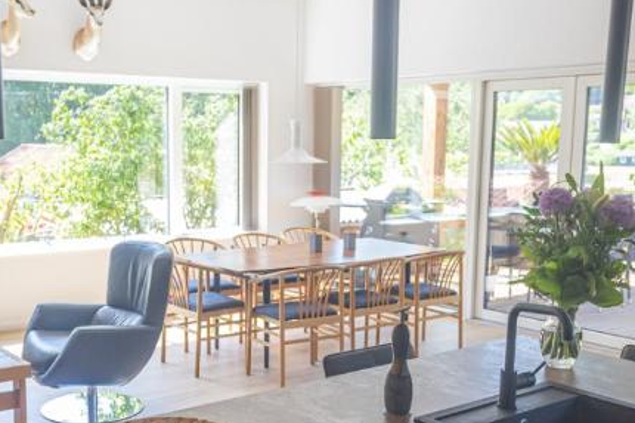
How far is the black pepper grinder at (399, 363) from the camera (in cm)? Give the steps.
Endpoints: (401, 310), (397, 417)
Actual size ≈ 27.4 cm
Apparent size = √((401 - 397)² + (417 - 310)²) = 107 px
Focal length ≈ 860 px
Distance = focal length · actual size / apparent size = 860 · 27.4 / 107 = 220.2 cm
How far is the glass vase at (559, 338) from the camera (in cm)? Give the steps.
Endpoints: (566, 314), (566, 369)
Actual size ≈ 16.5 cm
Apparent size = 369 - 314 = 55 px
Distance = focal length · actual size / apparent size = 860 · 16.5 / 55 = 258.0 cm
